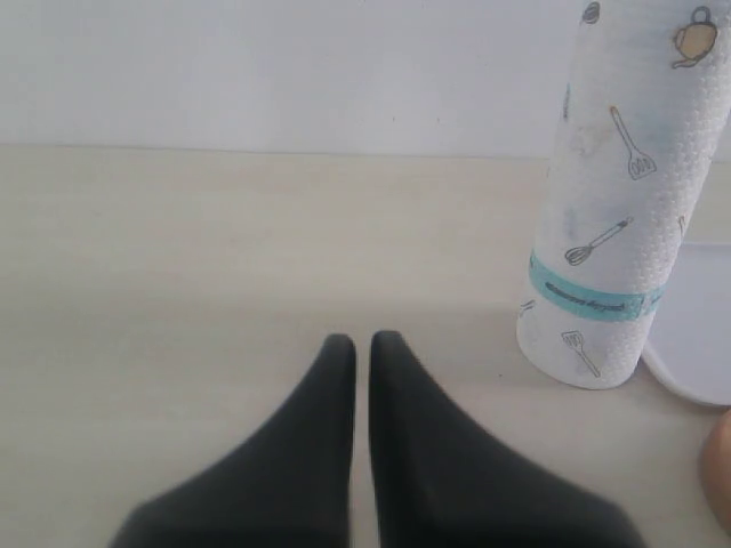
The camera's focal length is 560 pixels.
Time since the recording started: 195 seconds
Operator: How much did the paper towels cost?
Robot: Can't tell from the photo.
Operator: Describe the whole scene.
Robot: A roll of paper towels stands upright on a pale wooden-looking surface, near a plain white wall. Part of a flat, pale object is visible behind the roll, and a brownish rounded object is cut off at the right edge. Two dark gripper fingers reach in from the bottom, and most of the surface is empty.
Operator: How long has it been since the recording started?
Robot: It has been 195 seconds since the recording started.
Operator: From where this photo was taken, how far away is the paper towel roll near x=616, y=207? Give it in mm.
Robot: 304
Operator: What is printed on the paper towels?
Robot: They have small drawings of kitchen items, such as spatulas and a whisk, and a teal band near the bottom.
